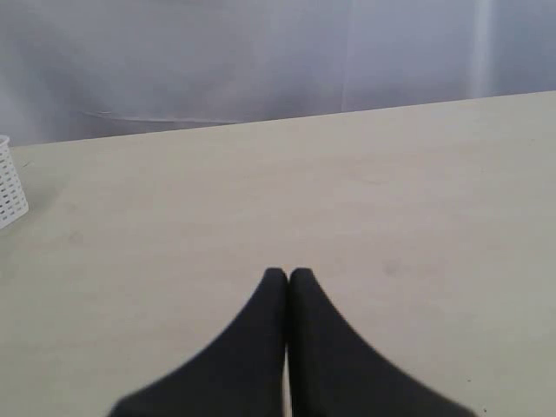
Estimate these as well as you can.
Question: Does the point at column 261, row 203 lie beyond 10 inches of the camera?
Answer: Yes.

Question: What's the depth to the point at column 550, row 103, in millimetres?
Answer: 599 millimetres.

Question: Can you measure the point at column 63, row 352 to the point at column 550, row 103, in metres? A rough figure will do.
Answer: 0.65 metres.

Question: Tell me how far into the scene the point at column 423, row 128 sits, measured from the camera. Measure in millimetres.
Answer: 583 millimetres.

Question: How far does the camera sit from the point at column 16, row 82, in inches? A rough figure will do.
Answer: 31 inches.

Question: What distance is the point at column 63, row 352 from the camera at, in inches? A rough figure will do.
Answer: 13 inches.

